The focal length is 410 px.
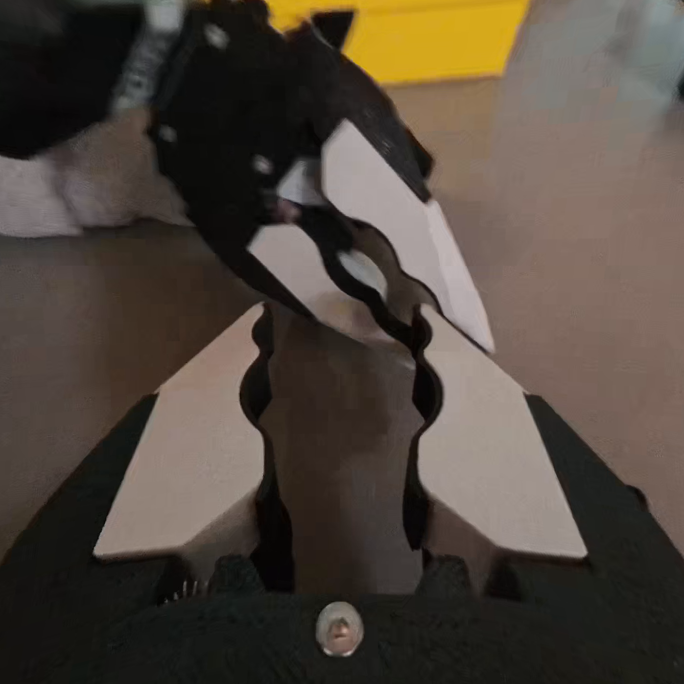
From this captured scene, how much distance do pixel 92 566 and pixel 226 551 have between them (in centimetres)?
1.9

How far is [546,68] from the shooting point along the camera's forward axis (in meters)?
0.325

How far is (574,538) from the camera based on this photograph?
6.4 cm

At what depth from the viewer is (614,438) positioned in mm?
174

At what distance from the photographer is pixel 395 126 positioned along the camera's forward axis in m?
0.140

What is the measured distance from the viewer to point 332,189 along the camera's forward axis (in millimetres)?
152

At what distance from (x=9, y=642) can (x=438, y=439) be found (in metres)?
0.071

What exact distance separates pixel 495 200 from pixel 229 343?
205mm

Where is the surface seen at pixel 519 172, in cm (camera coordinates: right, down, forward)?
(11.2, -10.9, 26.3)

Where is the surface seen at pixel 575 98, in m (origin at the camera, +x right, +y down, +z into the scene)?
(0.171, -0.180, 0.303)

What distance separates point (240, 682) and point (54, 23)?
11.5 centimetres

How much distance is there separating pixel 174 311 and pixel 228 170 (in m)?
0.084

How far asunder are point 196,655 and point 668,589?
6.3cm

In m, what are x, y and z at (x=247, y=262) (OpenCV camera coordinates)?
(-0.041, -0.034, 0.175)

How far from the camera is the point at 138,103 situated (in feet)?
0.479

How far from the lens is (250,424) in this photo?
0.279 ft

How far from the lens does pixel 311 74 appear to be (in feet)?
0.456

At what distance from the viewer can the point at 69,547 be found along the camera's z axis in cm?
6.3
